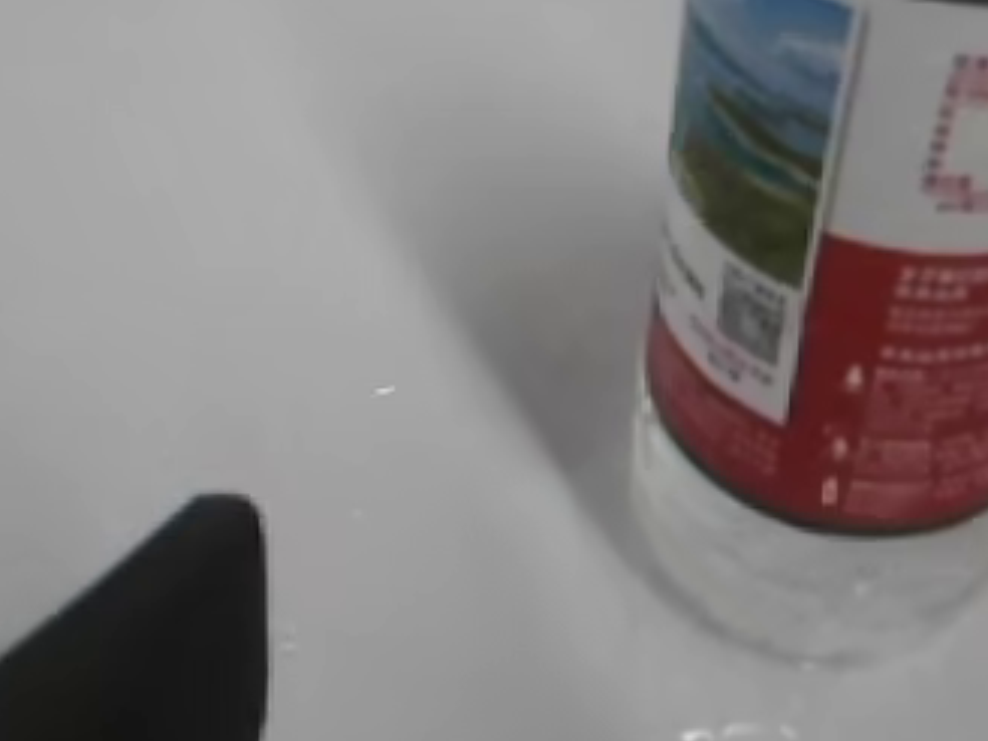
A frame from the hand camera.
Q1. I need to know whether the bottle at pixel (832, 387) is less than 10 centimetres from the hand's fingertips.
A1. Yes

